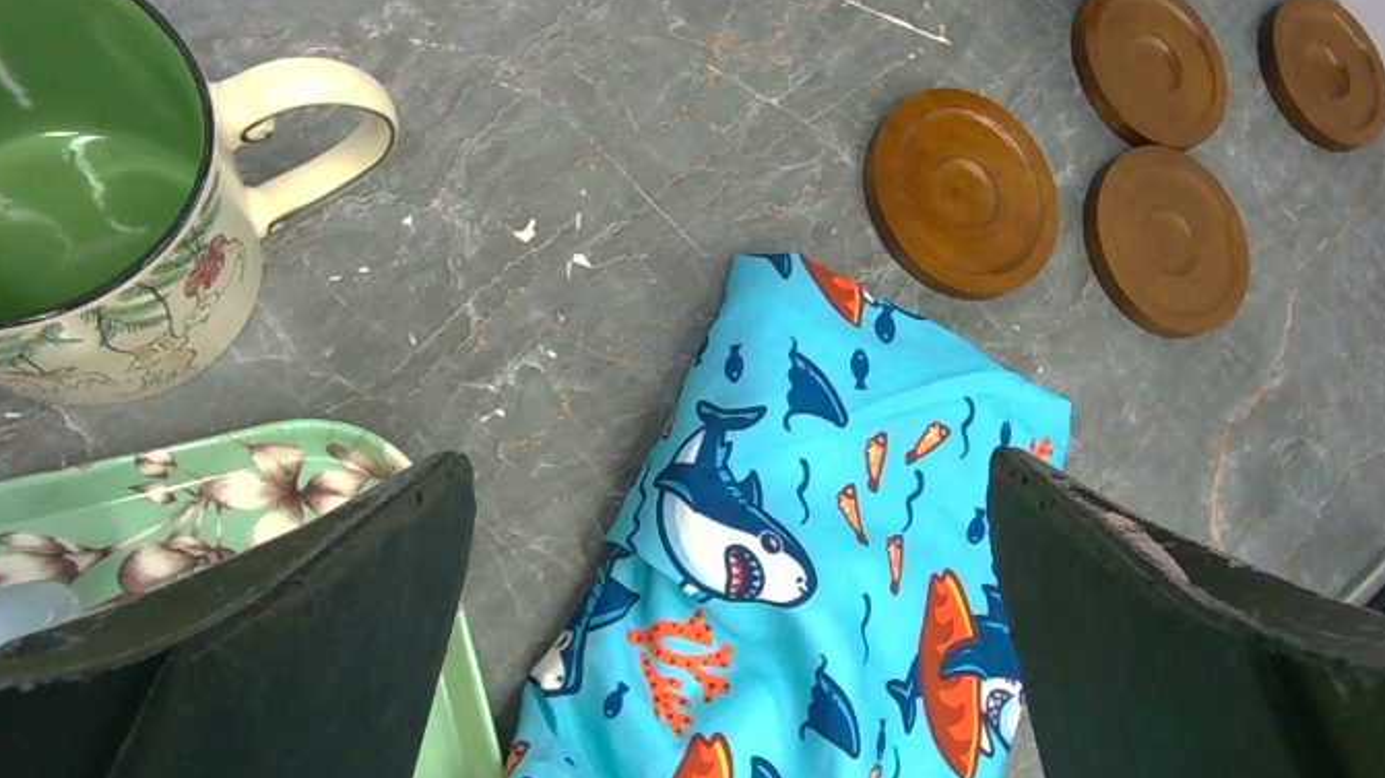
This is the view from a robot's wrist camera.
What would you say the width of the brown coaster at pixel <956, 172> is? Roughly is fine. Answer: Measured across, the brown coaster at pixel <956, 172> comes to 4 inches.
What's the depth to the green-lined mug? Roughly is fine. Answer: The depth of the green-lined mug is 12 inches.
